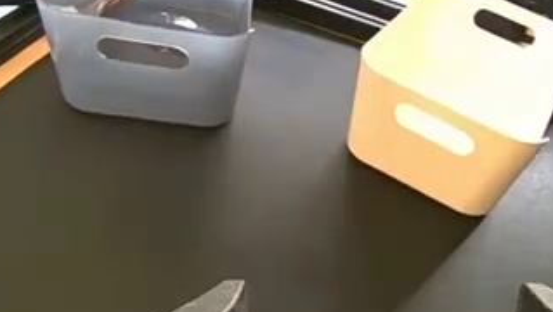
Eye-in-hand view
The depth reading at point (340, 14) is 0.552 m.
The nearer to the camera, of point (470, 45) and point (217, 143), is point (217, 143).
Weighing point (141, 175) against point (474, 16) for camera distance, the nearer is point (141, 175).
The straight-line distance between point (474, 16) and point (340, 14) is 0.126 m.
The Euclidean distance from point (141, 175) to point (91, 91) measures 0.072 m.
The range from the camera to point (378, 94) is 0.374 m.
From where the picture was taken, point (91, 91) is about 0.398 m away.
